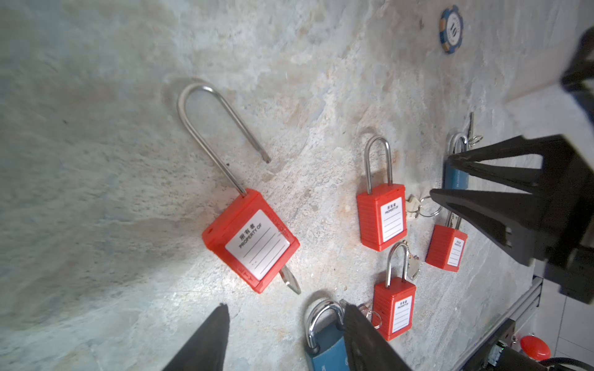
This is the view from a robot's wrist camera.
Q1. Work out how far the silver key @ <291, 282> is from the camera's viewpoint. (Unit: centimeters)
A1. 15.8cm

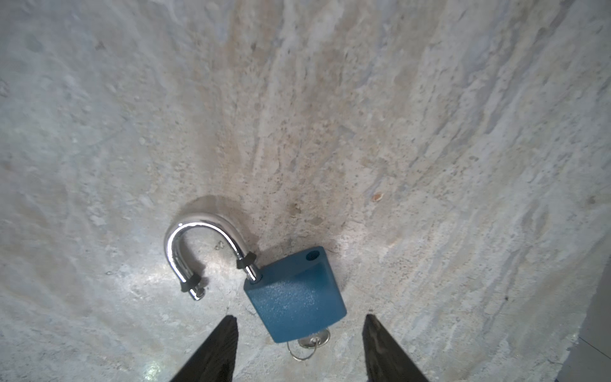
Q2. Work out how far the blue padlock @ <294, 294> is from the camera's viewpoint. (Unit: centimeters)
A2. 10.7cm

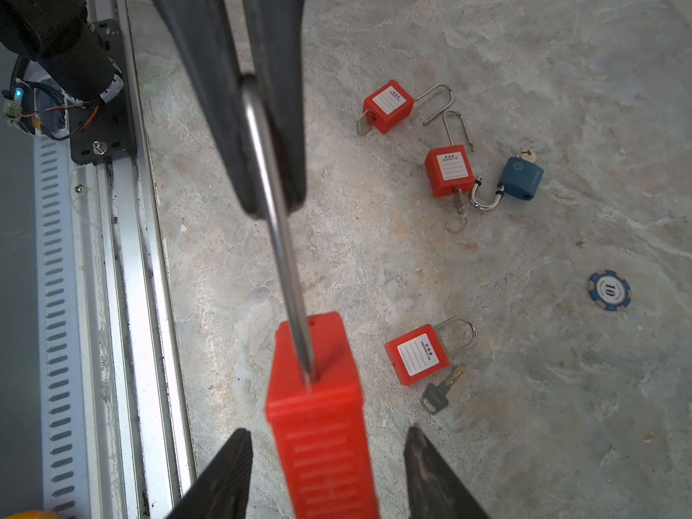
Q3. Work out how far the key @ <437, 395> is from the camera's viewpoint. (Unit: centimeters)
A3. 27.7cm

